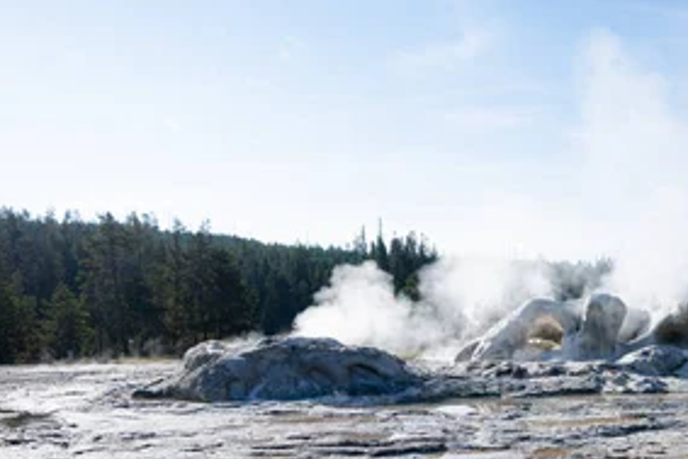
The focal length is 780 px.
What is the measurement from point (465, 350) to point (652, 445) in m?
27.1

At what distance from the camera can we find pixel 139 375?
163ft

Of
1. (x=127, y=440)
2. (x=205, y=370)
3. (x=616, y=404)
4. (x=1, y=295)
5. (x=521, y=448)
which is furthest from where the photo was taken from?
(x=1, y=295)

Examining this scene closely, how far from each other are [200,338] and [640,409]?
57087 millimetres

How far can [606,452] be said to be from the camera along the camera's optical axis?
18540 mm

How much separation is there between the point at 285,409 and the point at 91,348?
5344 centimetres

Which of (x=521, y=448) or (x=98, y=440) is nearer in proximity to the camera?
(x=521, y=448)

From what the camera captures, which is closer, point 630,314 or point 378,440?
point 378,440

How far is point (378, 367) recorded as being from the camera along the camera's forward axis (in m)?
37.2

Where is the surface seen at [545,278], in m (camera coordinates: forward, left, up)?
(57.11, -15.17, -3.66)

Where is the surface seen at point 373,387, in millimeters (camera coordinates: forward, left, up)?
(36143, -1395, -7458)

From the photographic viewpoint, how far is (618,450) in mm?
18882

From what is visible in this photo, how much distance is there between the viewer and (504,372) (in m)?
38.3

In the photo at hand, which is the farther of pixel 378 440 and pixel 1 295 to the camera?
pixel 1 295

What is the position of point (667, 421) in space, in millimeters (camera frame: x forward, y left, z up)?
(23611, -10467, -6198)

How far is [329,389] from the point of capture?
36359 mm

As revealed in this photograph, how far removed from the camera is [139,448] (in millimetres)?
22652

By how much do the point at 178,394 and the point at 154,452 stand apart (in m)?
15.2

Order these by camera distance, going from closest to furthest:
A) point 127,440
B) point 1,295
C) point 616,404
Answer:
point 127,440 < point 616,404 < point 1,295

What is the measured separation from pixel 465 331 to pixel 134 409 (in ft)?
90.2

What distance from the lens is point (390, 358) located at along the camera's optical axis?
1498 inches

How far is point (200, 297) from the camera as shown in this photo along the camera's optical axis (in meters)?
77.2

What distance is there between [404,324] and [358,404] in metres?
26.9
